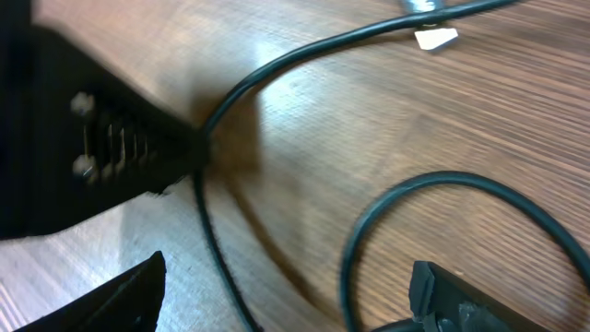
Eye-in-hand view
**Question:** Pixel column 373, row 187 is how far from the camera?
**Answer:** 13.4cm

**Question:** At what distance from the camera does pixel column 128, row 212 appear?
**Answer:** 17.3cm

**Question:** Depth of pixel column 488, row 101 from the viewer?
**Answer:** 12.6cm

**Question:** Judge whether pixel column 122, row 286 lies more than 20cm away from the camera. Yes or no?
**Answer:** no

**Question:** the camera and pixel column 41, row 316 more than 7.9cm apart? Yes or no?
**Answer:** yes

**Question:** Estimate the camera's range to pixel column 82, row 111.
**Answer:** 9.9cm

